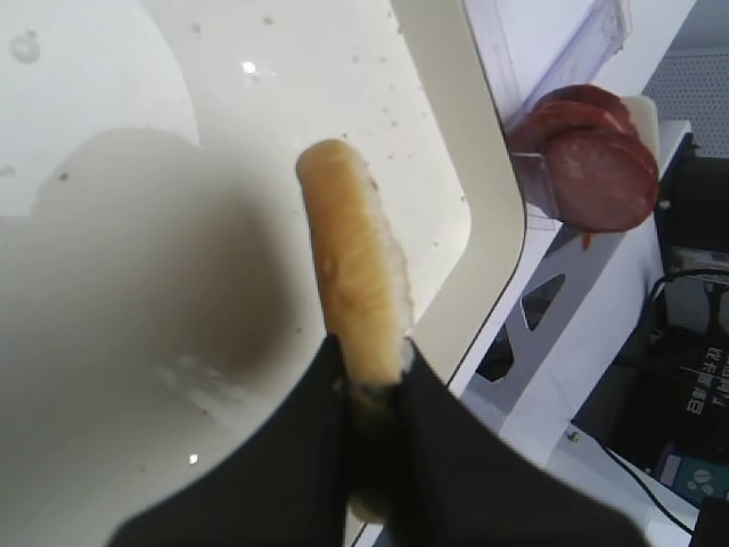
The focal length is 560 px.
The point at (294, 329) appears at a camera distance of 19cm.
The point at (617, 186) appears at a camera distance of 24cm.
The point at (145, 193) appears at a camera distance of 15cm.
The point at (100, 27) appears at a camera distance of 13cm.
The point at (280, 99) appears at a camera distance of 18cm.
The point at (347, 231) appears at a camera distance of 11cm.
